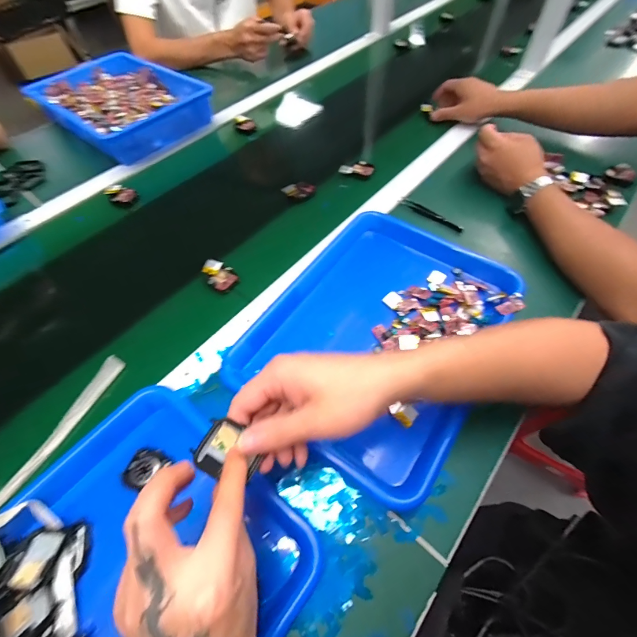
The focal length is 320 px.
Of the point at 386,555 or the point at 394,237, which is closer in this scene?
the point at 386,555

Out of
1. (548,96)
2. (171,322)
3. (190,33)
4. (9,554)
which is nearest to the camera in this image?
(9,554)

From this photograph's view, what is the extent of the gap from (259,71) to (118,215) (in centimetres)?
95.6

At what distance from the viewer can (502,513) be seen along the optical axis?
1.581 feet

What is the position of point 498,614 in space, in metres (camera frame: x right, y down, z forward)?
(0.183, 0.301, 0.330)

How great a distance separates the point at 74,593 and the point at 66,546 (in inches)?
1.47

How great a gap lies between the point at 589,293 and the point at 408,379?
34.8 cm

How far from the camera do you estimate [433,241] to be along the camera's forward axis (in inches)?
17.91

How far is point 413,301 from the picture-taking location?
0.415m

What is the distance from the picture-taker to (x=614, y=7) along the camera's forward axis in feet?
4.545

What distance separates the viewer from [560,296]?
449mm

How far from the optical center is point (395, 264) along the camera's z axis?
0.463 meters

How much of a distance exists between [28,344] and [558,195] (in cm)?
106.5

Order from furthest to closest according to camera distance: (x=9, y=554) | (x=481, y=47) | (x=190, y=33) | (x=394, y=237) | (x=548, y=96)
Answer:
(x=481, y=47) > (x=190, y=33) > (x=548, y=96) > (x=394, y=237) > (x=9, y=554)

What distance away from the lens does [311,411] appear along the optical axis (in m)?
0.225

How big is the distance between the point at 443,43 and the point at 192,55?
144.2 centimetres

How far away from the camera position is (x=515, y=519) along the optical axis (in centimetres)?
45.4

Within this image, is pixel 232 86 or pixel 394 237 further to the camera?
pixel 232 86

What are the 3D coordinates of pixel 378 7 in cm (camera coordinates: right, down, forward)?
(16.2, -84.3, 88.0)

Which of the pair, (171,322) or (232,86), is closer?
(171,322)

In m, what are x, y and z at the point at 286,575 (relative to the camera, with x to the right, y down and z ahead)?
(-0.028, 0.221, 0.280)

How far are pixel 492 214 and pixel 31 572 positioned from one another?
705mm

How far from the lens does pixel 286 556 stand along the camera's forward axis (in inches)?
11.30
